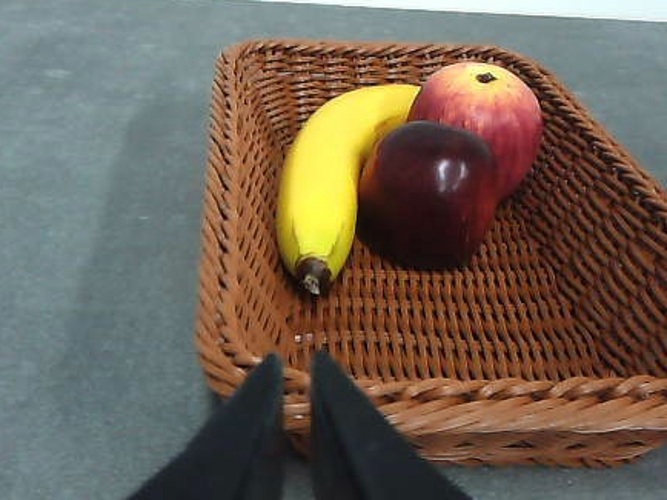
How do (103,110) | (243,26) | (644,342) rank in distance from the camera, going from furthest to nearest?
1. (243,26)
2. (103,110)
3. (644,342)

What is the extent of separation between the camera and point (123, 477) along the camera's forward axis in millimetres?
245

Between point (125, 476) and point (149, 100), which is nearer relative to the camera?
point (125, 476)

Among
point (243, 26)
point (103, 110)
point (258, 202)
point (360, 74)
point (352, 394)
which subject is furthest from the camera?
point (243, 26)

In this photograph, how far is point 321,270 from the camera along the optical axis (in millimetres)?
283

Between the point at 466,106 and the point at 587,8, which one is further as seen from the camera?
the point at 587,8

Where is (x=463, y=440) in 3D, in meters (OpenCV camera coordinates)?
(0.043, 0.063, 0.238)

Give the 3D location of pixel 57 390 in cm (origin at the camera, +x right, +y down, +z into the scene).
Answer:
(-10.8, 5.5, 27.3)

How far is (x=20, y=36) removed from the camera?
582 millimetres

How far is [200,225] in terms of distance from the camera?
1.219ft

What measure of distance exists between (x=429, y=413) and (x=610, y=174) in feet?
0.595

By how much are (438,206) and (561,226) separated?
76 millimetres

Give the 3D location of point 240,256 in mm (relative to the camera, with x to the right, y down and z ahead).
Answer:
(-35, 2, 261)

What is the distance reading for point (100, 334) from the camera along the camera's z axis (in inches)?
11.76

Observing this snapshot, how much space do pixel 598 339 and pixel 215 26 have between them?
1.540ft

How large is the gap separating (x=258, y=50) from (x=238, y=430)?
354 mm

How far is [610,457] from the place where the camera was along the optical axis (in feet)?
0.849

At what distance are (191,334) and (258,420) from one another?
0.213 meters

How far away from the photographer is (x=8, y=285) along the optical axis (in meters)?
0.320

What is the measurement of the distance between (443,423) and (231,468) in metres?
0.126

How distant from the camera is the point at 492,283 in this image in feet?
1.092

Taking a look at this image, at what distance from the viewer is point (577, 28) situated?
712mm

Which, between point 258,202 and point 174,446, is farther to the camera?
point 258,202
